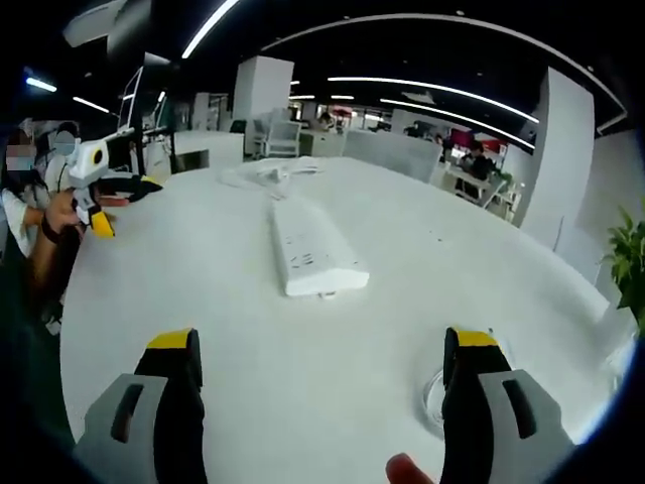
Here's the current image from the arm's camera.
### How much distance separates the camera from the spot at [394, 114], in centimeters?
I'd estimate 410.8 centimeters.

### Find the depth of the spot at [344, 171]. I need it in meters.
0.774 meters.

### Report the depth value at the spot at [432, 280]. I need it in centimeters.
Depth: 26.2 centimeters.

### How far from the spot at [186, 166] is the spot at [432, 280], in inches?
94.1 inches or so.

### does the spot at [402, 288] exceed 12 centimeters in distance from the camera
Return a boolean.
true

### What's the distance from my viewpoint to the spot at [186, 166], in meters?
It's 1.832 meters away.

